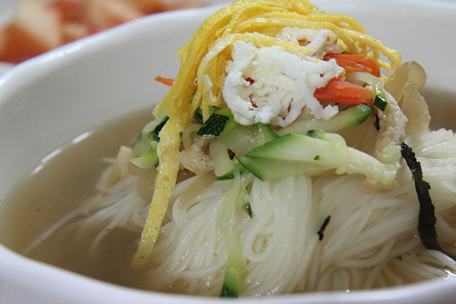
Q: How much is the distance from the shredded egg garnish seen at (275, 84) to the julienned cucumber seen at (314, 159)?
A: 2.4 centimetres.
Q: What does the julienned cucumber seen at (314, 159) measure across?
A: 1.1 centimetres.
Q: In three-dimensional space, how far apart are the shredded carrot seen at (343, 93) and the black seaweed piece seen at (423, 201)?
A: 3.8 centimetres.
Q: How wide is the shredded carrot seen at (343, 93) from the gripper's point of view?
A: 0.6 centimetres.
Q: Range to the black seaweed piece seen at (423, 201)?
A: 21.7 centimetres.
